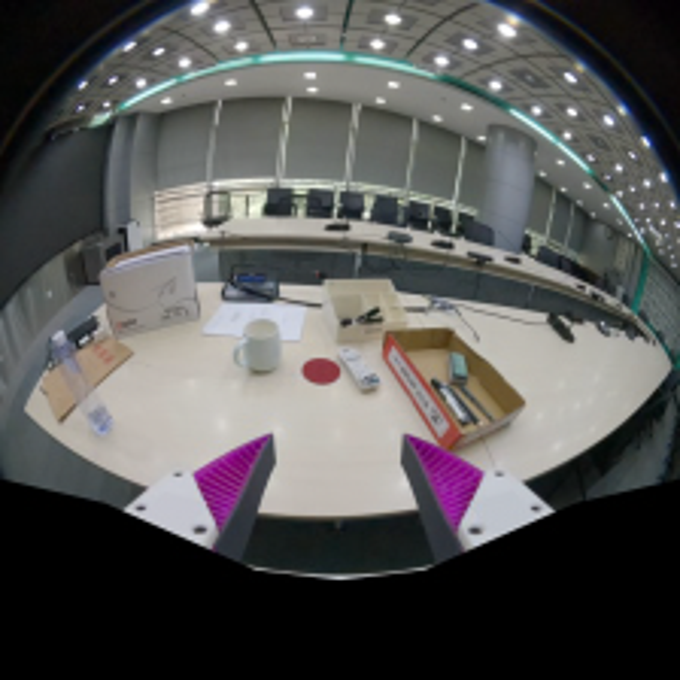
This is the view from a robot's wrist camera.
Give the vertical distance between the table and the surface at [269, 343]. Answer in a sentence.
It's 3.3 inches up.
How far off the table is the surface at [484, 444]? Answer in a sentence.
Its height is 0.0 inches.
